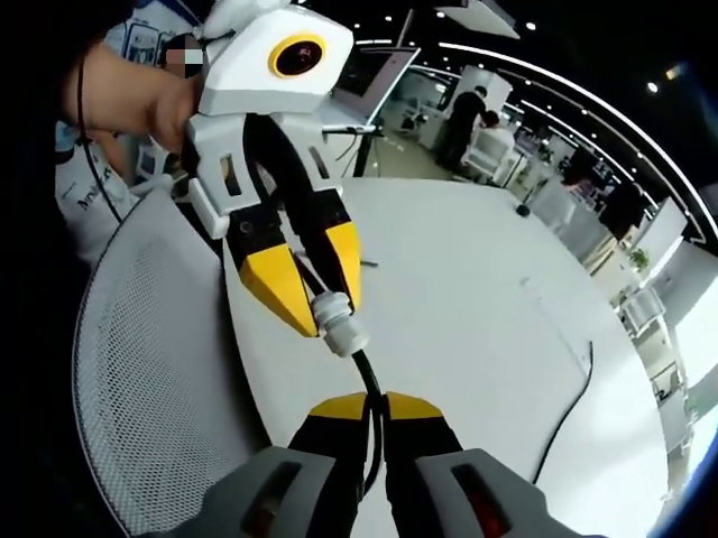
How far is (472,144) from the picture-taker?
2170 mm

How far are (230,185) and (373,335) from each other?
25.6 centimetres

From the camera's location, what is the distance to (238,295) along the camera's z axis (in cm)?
29.3

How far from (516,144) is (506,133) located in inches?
38.88

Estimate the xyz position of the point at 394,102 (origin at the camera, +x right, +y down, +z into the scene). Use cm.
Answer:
(50.2, -354.0, 380.5)

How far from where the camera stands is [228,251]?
0.335 metres

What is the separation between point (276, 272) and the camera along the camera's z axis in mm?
96

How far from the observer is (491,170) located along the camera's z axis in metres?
2.176

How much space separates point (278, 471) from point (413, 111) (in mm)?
4650

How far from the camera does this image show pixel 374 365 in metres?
0.280

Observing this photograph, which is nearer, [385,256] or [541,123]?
[385,256]

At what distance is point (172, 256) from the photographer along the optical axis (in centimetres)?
21.1

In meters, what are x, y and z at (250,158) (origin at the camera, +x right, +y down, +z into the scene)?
(-0.061, -0.062, 0.101)

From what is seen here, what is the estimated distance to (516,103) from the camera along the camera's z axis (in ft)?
11.421

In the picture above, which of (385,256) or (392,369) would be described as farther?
(385,256)

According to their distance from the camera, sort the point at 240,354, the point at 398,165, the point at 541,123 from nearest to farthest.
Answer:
the point at 240,354 → the point at 398,165 → the point at 541,123

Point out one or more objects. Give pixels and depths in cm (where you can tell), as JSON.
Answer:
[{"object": "gland", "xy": [340, 326], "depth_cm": 10.9}, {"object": "cable", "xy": [368, 374]}, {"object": "mesh chair", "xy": [146, 370]}]

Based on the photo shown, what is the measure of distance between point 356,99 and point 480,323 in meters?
0.610
